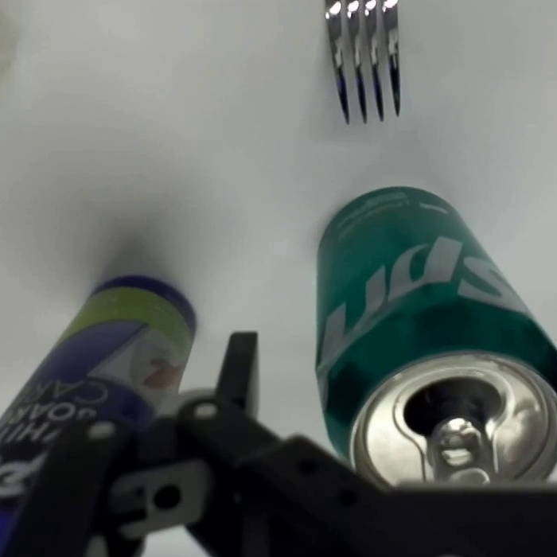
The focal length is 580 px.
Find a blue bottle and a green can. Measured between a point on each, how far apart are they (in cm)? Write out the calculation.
Blue bottle: pixel (60, 398), depth ≈ 16.8 cm
Green can: pixel (434, 335), depth ≈ 14.6 cm
Offset in the image plane ≈ 10.5 cm
Depth offset = 16.8 − 14.6 = 2.2 cm
Straight-line distance = √(offset in the image plane² + depth offset²) = √(10.5² + 2.2²) = 10.7 cm
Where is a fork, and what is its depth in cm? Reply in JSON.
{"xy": [356, 48], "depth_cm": 19.9}
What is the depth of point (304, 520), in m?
0.082
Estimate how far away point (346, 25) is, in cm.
19.3
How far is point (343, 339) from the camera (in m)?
0.162
